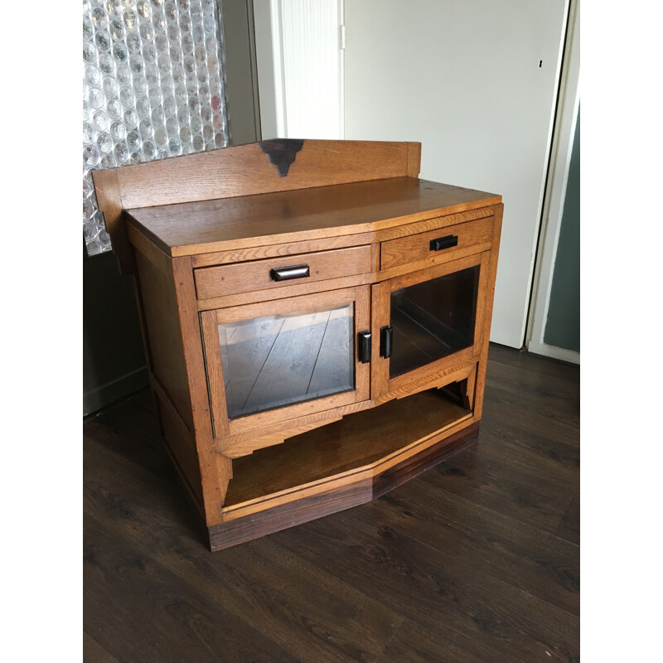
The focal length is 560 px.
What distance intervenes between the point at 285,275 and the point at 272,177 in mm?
474

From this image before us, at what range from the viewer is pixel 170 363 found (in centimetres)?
136

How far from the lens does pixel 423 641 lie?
1.15 metres

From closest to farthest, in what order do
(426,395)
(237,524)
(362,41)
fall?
(237,524) → (426,395) → (362,41)

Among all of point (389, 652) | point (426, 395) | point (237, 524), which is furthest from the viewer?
point (426, 395)

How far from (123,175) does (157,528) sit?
35.4 inches

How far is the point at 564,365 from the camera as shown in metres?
2.24

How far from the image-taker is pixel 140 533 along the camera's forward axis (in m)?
1.44

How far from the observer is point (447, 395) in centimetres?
182

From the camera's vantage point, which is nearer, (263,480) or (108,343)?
(263,480)

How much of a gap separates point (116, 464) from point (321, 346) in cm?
82

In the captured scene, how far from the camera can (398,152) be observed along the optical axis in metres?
1.73

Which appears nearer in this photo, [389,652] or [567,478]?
[389,652]

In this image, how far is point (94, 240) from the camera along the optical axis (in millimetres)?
1722

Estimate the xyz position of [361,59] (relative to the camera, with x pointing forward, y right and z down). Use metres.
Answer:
(2.31, 0.13, -1.13)

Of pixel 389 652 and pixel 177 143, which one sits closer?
pixel 389 652

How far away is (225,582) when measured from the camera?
1.30m

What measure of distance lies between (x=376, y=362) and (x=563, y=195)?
1.16 meters

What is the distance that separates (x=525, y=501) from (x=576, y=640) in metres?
0.42

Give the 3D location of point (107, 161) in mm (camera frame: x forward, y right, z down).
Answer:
(1684, -677, -515)

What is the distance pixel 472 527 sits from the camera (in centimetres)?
144

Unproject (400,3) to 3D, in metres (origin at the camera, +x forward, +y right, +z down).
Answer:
(2.14, 0.27, -1.26)

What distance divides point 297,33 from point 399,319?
125 cm
